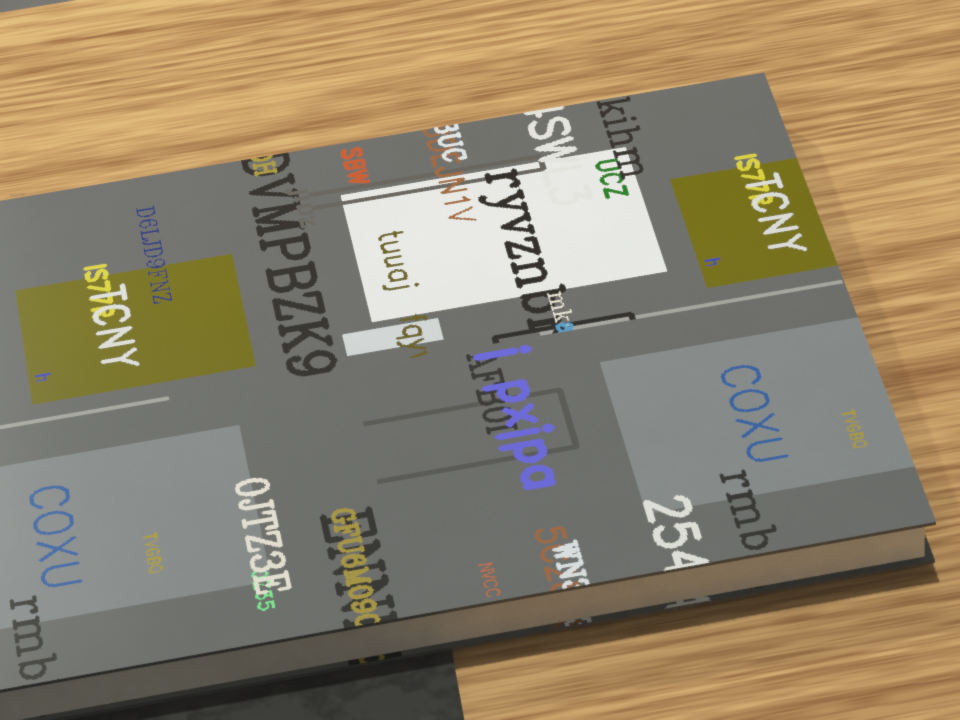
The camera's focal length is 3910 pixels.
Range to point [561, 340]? 35.0 inches.
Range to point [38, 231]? 36.5 inches.
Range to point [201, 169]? 37.0 inches.
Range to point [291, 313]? 35.5 inches.
